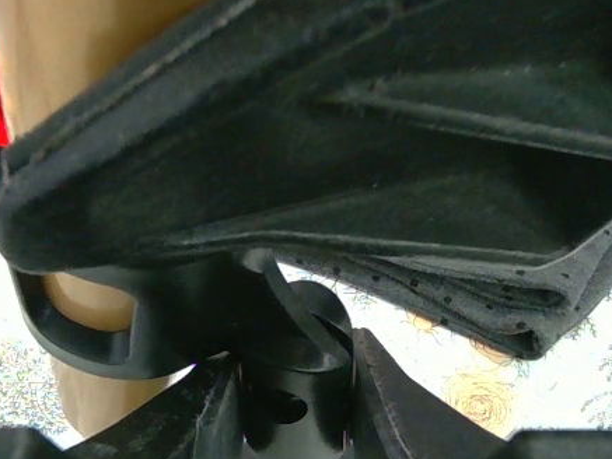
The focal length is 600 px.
(1) Depth estimate for pixel (x=119, y=435), please.
Solution: 3.1 inches.
(2) Tell me the distance from the camera to pixel (x=534, y=153).
Solution: 3.1 inches.
(3) When you look at this picture and think about how far things are from the camera, which would you say is nearer, pixel (x=509, y=423) or pixel (x=420, y=142)?
Solution: Pixel (x=420, y=142).
